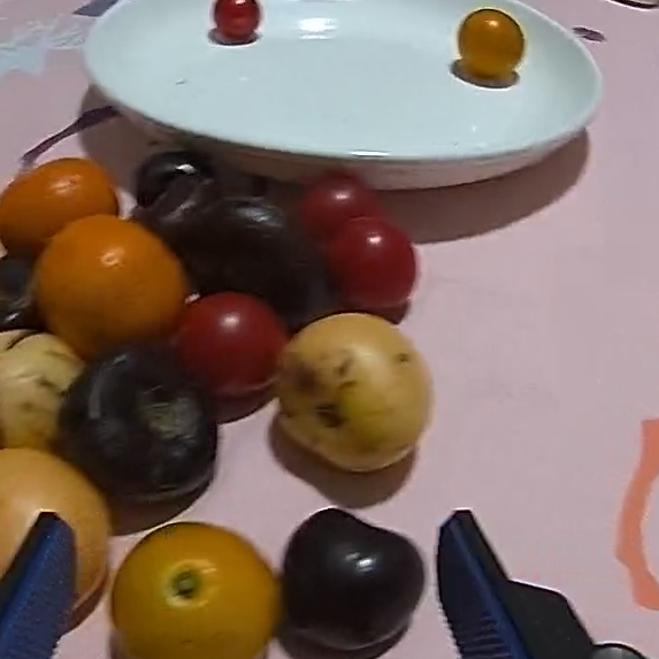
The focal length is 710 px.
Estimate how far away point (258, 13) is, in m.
0.369
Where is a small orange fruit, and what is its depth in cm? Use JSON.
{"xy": [193, 606], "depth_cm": 12.8}
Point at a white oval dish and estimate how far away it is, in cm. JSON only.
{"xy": [346, 77], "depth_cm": 34.8}
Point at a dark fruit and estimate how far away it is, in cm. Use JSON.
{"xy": [353, 580], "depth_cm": 14.3}
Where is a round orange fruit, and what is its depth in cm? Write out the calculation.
Pixel: (110, 284)
Edges: (37, 303), (177, 261)
Apparent size = sqrt((177 - 37)^2 + (303 - 261)^2) = 146 px
Physical size: about 4.2 cm
Depth = focal length * physical size / apparent size = 710 * 4.2 / 146 = 20.4 cm
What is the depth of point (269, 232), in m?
0.208
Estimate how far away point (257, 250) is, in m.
0.209
